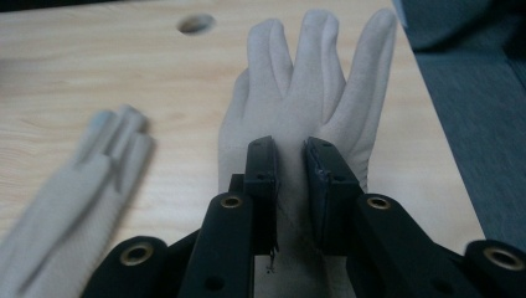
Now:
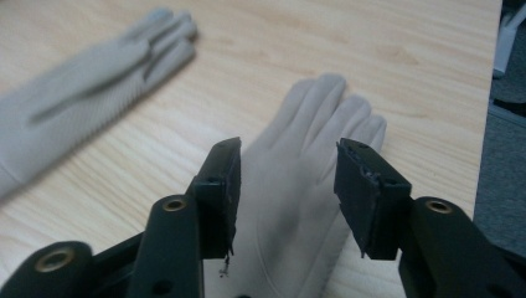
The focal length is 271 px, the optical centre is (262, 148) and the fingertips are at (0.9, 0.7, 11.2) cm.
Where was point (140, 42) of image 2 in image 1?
[97, 156]
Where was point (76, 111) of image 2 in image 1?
[63, 257]
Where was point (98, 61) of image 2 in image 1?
[64, 195]
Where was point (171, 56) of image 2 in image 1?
[134, 156]
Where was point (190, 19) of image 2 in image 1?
[134, 110]
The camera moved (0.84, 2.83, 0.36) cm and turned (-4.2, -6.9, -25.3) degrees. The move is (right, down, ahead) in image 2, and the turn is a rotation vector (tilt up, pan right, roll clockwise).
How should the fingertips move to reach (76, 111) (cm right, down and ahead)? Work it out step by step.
In image 1: (63, 257)
Lens distortion: small
With the camera's turn undone = (63, 257) rotated by (4.2, 6.9, 25.3) degrees = (91, 149)
Shift in y = 149 - 111 = 38 px
Pixels from centre = 149 - 148 = 1 px
Depth = (focal length · move down - pixels from centre · move ahead) / shift = (271 · 2.83 - 1 · 0.36) / 38 = (766.93 - 0.36) / 38 = 766.57 / 38 = 20.2 cm
Right of the camera ≈ -14.1 cm
Down from the camera ≈ -2.8 cm
Offset = (right, down, depth) - fingertips = (-14.1, -2.8, 20.2) - (0.9, 0.7, 11.2) = (-15.0, -3.5, 9.0) cm
Between the fingers? no
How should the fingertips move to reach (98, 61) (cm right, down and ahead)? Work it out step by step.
In image 1: (64, 195)
Lens distortion: small
With the camera's turn undone = (64, 195) rotated by (4.2, 6.9, 25.3) degrees = (112, 97)
Shift in y = 97 - 61 = 36 px
Pixels from centre = 97 - 148 = -51 px
Depth = (focal length · move down - pixels from centre · move ahead) / shift = (271 · 2.83 - (-51) · 0.36) / 36 = (766.93 - (-18.36)) / 36 = 785.29 / 36 = 21.8 cm
Right of the camera = (x - centre x) · depth / focal length = (98 - 262) · 21.8 / 271 = -13.2 cm
Down from the camera = (y - centre y) · depth / focal length = (61 - 148) · 21.8 / 271 = -7.0 cm
Offset = (right, down, depth) - fingertips = (-13.2, -7.0, 21.8) - (0.9, 0.7, 11.2) = (-14.1, -7.7, 10.6) cm
Between the fingers? no
